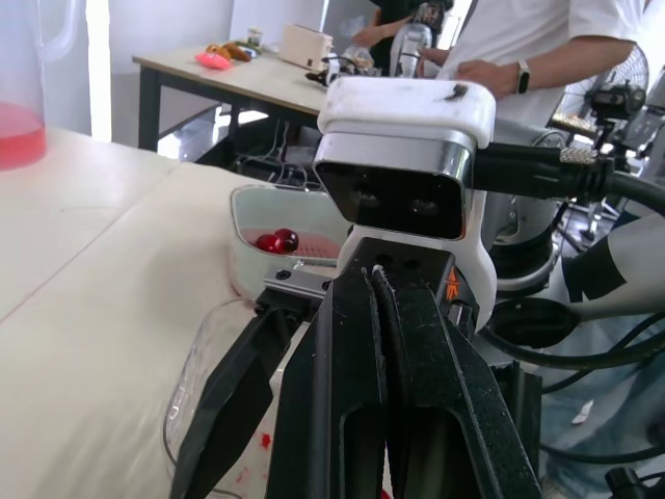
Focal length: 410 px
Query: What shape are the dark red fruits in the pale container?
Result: Round
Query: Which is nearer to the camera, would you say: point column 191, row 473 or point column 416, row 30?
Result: point column 191, row 473
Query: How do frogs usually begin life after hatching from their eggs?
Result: They usually begin as tadpoles that live in water.
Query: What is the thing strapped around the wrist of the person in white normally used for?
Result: Telling the time
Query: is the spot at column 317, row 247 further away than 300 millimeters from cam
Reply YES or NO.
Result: YES
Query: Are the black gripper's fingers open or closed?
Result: Closed together
